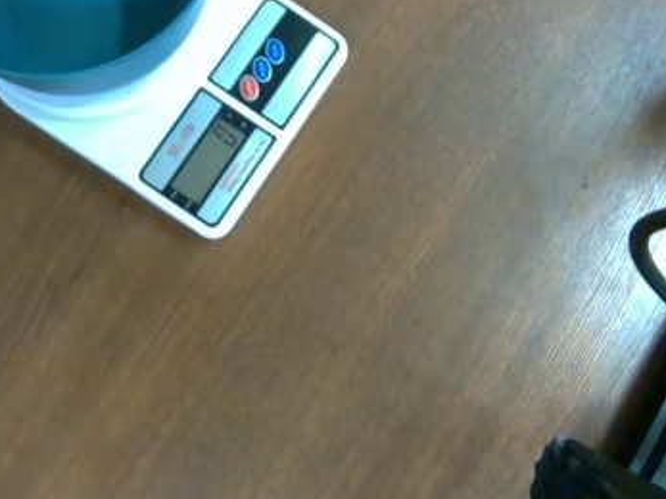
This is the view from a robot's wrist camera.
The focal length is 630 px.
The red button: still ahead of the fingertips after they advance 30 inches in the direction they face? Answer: Nope.
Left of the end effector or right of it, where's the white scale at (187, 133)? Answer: Easy: left.
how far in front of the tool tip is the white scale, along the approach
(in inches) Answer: Roughly 11.6 inches.
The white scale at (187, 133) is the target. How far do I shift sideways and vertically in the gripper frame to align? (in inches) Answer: It's 1.6 inches to the left and 1.3 inches down.
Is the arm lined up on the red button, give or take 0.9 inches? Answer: Yep.
